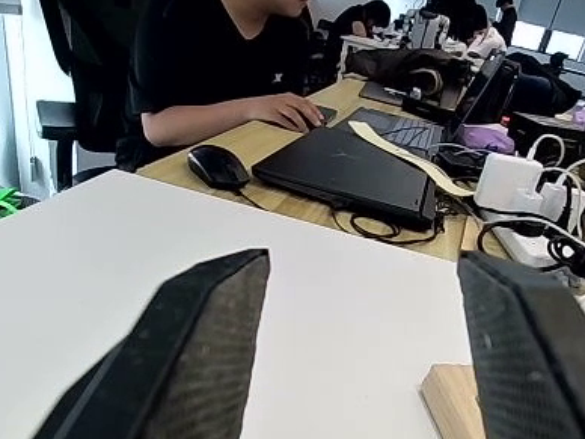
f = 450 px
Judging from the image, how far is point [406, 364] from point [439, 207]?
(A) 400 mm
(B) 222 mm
A
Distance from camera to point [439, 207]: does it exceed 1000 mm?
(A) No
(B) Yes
A
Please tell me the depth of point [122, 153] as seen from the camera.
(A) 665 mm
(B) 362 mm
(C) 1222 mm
C
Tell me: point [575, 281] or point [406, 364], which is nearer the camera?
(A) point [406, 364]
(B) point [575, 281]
A
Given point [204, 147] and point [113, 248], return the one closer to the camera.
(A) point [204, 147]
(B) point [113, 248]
B
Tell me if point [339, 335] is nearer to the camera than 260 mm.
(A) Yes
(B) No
B
